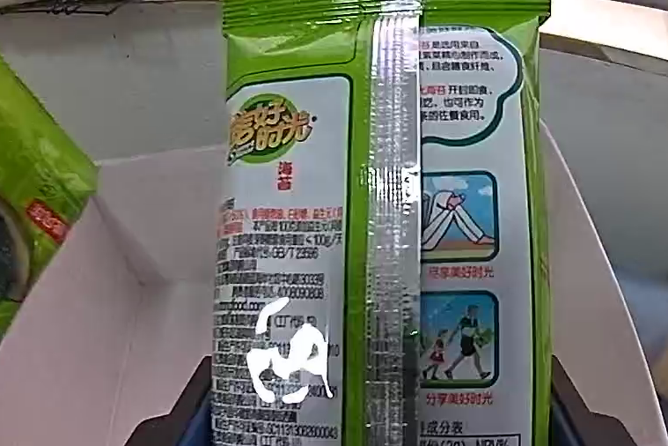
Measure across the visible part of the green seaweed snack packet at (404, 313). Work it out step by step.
True span: about 6.2 cm
Edges: (214, 317), (548, 310)
Span in the image = sqrt((548 - 214)^2 + (317 - 310)^2) = 334 px
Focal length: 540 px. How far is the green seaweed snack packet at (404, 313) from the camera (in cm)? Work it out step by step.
Depth = focal length * true span / span in the image = 540 * 6.2 / 334 = 10.0 cm
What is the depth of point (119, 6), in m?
0.487
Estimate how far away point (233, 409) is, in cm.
9.5
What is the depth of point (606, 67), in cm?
35.4
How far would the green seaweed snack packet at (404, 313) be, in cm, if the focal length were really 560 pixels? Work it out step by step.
Depth = focal length * true span / span in the image = 560 * 6.2 / 334 = 10.4 cm
